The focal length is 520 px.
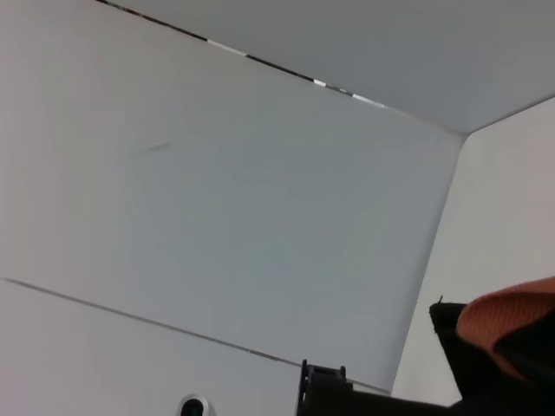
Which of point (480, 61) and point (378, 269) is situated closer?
point (480, 61)

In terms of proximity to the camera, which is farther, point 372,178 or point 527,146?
point 372,178

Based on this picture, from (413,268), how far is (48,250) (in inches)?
20.32

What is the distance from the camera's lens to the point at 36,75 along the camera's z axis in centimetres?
72.5

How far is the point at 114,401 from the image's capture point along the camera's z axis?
0.715m

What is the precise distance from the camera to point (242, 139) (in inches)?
29.97

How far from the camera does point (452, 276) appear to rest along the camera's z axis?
27.49 inches

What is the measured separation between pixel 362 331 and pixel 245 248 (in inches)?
8.29

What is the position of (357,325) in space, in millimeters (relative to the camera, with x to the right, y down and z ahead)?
(109, 171, 772)

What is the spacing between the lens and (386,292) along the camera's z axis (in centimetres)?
78.1

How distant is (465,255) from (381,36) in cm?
29.6

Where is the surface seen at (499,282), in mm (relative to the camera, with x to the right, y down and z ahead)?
(241, 81, 589)

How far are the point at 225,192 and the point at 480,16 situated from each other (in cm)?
39.8

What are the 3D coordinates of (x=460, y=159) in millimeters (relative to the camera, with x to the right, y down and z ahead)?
(268, -74, 795)

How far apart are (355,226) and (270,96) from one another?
0.752 feet

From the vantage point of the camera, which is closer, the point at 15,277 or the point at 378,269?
the point at 15,277

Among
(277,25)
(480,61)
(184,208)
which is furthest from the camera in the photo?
(184,208)

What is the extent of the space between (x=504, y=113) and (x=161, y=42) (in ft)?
1.577

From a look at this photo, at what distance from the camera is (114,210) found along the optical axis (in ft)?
2.395

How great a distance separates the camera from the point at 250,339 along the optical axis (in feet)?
2.454

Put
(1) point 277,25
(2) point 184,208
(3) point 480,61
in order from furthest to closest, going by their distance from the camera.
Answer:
1. (2) point 184,208
2. (1) point 277,25
3. (3) point 480,61

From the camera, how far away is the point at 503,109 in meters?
0.691

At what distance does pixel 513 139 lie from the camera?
666 millimetres
